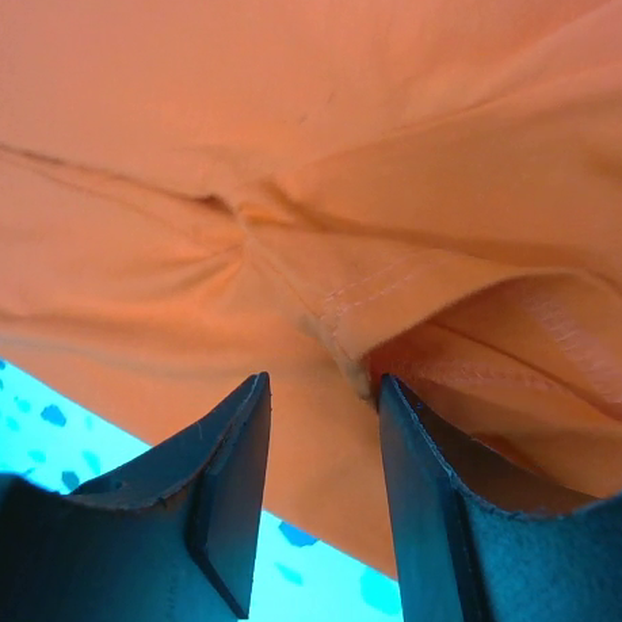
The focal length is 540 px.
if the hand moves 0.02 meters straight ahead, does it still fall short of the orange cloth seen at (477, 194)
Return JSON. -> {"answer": true}
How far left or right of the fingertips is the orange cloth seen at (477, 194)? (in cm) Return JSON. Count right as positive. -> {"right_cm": 4.1}
